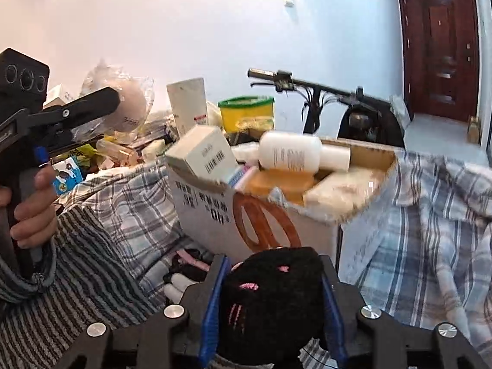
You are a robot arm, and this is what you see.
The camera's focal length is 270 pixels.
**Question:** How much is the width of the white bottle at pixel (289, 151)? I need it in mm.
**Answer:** 37 millimeters

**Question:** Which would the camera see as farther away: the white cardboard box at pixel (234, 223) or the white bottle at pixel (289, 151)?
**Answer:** The white bottle

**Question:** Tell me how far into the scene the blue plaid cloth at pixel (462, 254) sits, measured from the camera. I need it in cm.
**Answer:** 22.4 centimeters

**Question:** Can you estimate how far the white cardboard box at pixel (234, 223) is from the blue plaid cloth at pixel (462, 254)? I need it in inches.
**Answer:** 9.4 inches

